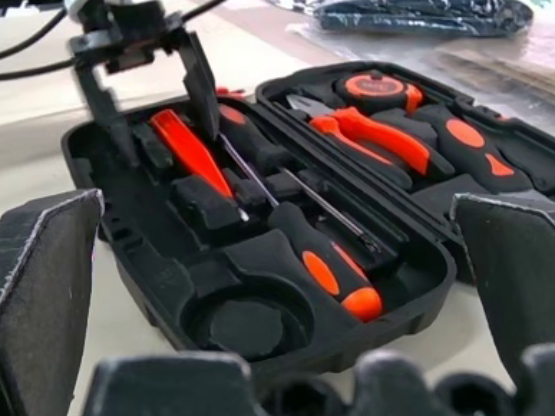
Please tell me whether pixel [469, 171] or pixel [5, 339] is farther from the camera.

Pixel [469, 171].

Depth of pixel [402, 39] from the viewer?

25.3 inches.

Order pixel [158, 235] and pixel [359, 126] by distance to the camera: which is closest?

Pixel [158, 235].

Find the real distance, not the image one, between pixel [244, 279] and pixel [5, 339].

8.5 inches.

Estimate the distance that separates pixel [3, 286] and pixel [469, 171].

13.1 inches.

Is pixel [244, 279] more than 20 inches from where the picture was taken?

No.

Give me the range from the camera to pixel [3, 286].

2.4 inches.

